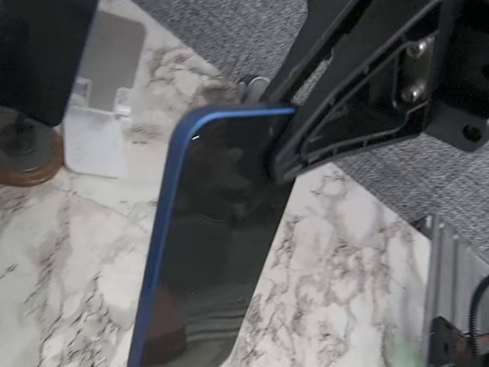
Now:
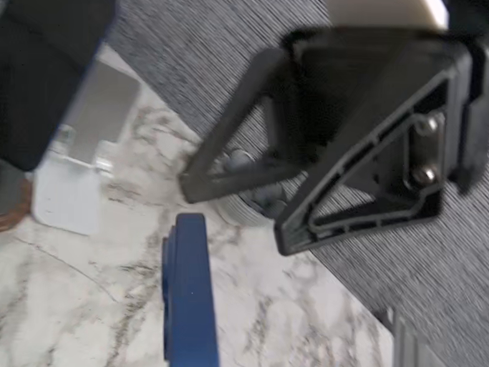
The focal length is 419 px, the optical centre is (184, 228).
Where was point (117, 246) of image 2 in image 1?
[145, 185]
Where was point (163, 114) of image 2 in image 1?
[179, 52]
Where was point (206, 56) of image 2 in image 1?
out of view
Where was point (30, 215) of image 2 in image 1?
[63, 166]
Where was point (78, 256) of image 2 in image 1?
[111, 197]
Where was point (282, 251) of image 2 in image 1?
moved
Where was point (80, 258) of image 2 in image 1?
[112, 198]
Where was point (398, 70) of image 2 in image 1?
moved
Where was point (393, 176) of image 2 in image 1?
moved
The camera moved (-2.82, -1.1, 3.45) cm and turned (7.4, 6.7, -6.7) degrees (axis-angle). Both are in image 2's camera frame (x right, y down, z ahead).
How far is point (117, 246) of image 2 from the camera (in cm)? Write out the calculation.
Same point in image 1: (145, 185)
Lens distortion: small
With the camera's turn undone = (145, 185) rotated by (-7.4, -6.7, 6.7) degrees = (97, 232)
Shift in x = 97 - 117 = -20 px
Pixels from centre = 97 - 184 = -87 px
Depth = (focal length × move right - pixels from centre × move ahead) / shift = (419 × (-2.82) - (-87) × 3.45) / (-20) = (-1181.58 - (-300.15)) / (-20) = -881.43 / (-20) = 44.1 cm
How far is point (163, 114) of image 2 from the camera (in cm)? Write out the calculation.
Same point in image 1: (179, 52)
Lens distortion: small, but non-square pixels can throw off triangulation
Depth by eye ≈ 63.1 cm
